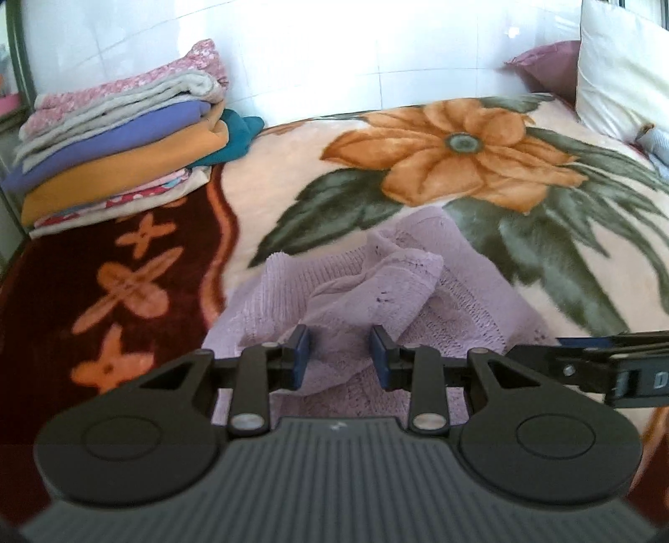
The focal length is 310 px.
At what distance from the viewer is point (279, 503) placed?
38 millimetres

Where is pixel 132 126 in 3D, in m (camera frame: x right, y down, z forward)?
(-0.336, -0.211, 0.389)

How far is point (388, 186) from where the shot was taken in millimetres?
439

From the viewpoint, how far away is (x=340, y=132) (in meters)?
0.55

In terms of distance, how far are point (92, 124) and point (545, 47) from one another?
1040 millimetres

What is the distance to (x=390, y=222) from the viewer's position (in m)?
0.35

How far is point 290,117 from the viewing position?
2.290 ft

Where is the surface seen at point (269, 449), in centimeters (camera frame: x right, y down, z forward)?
(-1.4, 3.7, 5.1)

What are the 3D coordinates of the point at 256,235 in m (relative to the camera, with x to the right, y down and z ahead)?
(-0.102, -0.026, 0.376)

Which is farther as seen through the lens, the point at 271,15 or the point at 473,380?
the point at 271,15

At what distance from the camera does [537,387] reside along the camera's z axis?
0.06 m

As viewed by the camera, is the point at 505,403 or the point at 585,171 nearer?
the point at 505,403

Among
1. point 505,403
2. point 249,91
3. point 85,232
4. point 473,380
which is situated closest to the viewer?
point 505,403

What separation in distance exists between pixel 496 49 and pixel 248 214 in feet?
2.83

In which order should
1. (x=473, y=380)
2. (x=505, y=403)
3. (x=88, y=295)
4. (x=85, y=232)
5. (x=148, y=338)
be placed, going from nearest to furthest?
(x=505, y=403) → (x=473, y=380) → (x=148, y=338) → (x=88, y=295) → (x=85, y=232)

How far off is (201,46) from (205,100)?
117 millimetres

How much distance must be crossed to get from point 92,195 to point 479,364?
0.57m

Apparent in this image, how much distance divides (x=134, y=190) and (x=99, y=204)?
0.07m

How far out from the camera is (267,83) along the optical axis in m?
0.63

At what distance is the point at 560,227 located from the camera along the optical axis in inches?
11.39

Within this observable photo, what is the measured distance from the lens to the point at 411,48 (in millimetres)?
652

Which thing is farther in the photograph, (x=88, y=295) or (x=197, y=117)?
(x=197, y=117)

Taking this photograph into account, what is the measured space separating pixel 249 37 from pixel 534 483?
0.76m
